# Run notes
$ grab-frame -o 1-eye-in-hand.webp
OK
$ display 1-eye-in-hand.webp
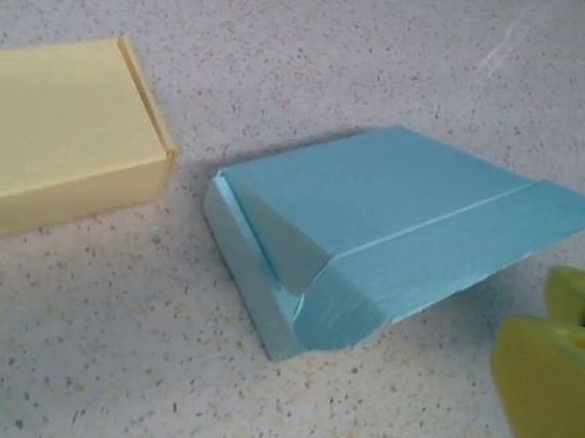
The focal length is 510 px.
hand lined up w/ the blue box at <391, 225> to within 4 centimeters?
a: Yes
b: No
b
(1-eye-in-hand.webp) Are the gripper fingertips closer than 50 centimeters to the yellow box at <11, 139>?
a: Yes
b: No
a
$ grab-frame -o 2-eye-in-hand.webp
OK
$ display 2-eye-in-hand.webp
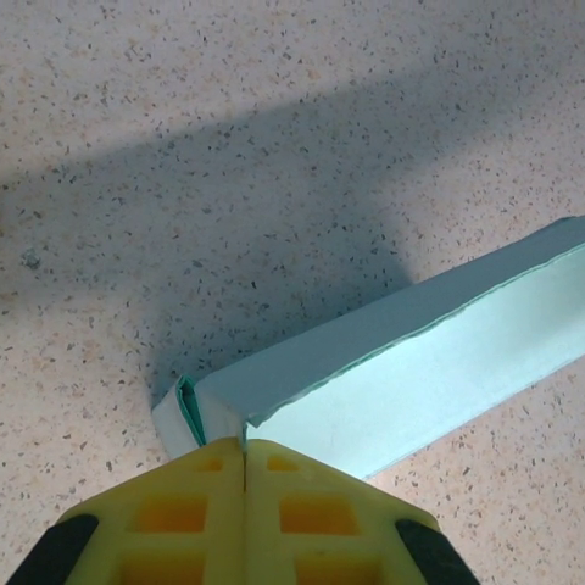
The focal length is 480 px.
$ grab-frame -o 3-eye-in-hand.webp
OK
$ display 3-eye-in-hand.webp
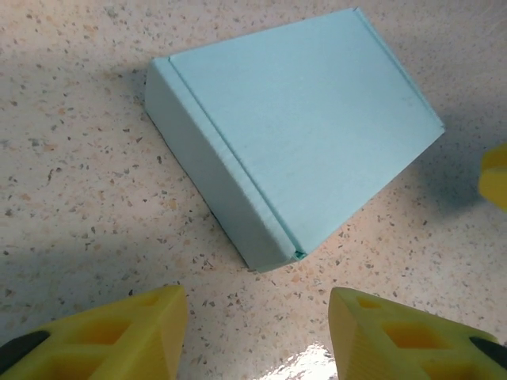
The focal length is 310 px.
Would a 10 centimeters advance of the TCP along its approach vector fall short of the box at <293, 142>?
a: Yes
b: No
b
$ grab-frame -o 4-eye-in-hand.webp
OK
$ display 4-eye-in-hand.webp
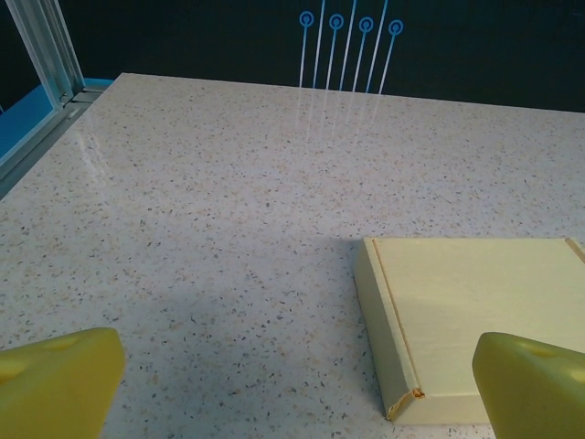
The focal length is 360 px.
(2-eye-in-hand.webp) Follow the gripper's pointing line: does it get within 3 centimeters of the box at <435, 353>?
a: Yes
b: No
b
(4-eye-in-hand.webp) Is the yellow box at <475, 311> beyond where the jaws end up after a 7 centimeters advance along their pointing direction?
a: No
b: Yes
b
